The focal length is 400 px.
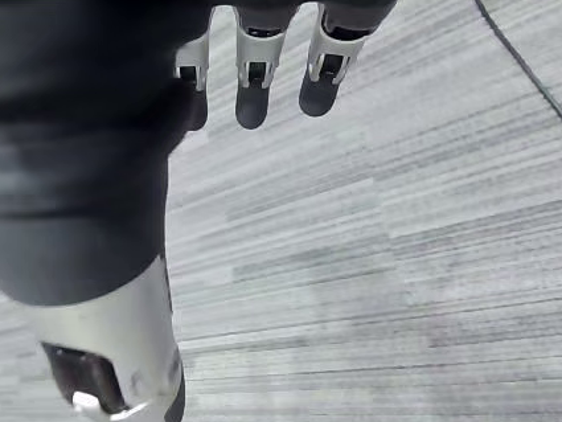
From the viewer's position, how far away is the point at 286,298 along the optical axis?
69.2cm

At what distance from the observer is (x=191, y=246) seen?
81.2 cm

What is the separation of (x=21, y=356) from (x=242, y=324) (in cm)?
73.1

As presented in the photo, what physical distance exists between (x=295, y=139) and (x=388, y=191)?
191mm

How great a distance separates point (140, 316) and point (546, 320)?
1.946 ft

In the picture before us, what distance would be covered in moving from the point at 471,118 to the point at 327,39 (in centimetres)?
55.1

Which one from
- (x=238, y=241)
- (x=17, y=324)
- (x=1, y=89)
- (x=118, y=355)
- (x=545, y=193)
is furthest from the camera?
(x=17, y=324)

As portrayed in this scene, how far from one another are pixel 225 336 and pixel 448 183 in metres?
0.446

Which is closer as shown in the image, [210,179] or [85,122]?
[85,122]

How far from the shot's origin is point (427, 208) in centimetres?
62.0

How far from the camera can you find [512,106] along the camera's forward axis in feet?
1.961

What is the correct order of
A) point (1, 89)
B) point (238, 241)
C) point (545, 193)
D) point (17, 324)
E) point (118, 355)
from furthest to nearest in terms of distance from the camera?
1. point (17, 324)
2. point (238, 241)
3. point (545, 193)
4. point (118, 355)
5. point (1, 89)

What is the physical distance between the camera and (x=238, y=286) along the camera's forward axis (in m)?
0.740

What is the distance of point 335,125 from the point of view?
0.711 m

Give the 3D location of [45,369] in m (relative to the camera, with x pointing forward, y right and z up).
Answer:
(0.966, -0.595, -0.406)

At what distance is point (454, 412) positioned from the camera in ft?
1.863

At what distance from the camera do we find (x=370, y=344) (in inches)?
24.49

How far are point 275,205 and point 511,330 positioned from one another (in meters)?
0.372

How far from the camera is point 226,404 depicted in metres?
0.711

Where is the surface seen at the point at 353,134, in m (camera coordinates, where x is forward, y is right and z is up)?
(0.692, 0.119, 0.128)

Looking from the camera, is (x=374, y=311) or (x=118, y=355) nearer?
(x=118, y=355)

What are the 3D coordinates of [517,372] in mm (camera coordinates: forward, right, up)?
(547, 279, -192)

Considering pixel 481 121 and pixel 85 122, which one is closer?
pixel 85 122
